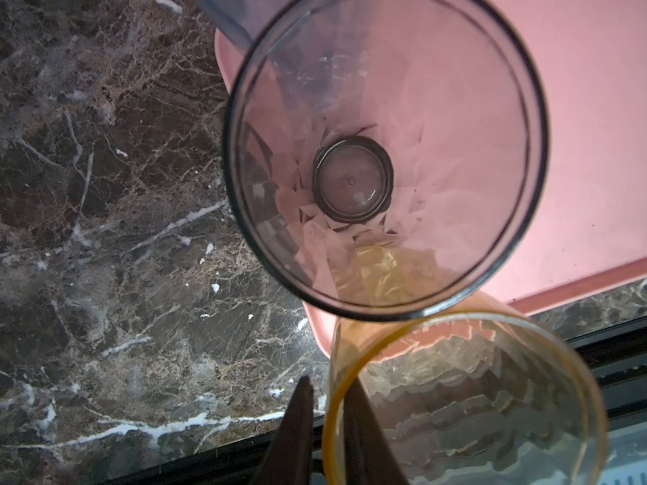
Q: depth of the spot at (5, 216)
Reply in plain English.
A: 22.5 centimetres from the camera.
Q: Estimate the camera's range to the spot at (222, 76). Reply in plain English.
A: It's roughly 20.1 centimetres from the lens.
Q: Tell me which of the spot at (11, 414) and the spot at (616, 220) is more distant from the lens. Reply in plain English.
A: The spot at (11, 414) is further.
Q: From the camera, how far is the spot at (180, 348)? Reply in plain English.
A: I'd say 23.8 centimetres.
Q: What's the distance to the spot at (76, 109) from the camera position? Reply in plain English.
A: Its depth is about 20.9 centimetres.
